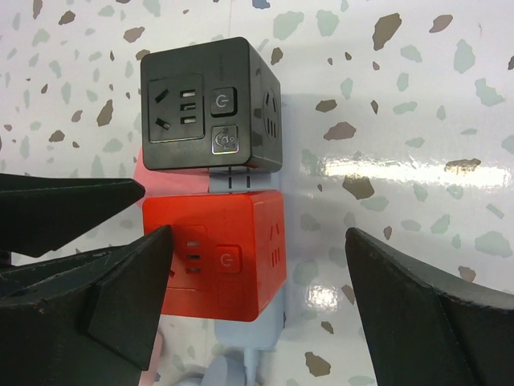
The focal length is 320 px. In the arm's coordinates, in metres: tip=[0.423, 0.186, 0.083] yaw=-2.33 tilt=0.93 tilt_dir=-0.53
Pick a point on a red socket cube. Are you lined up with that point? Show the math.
Red socket cube: at (213, 258)
Going straight down, the gripper lands at: (260, 235)
Error right in the image: about -0.020 m
Error up in the image: about -0.009 m
Image right, in the arm's axes = (cos(yaw), sin(yaw)) = (cos(-2.33), sin(-2.33)) = (-0.688, -0.725)
Image up, in the arm's axes = (-sin(yaw), cos(yaw)) = (0.725, -0.688)
Move = error right * image right + error up * image up = -0.020 * (-0.688, -0.725) + (-0.009) * (0.725, -0.688) = (0.007, 0.021) m
Goal = tip + move = (0.423, 0.186) + (0.007, 0.021) = (0.430, 0.207) m
Length of the move = sqrt(0.007^2 + 0.021^2) = 0.022 m
Lined up (within 0.02 m)? 0.022 >= 0.02, so no
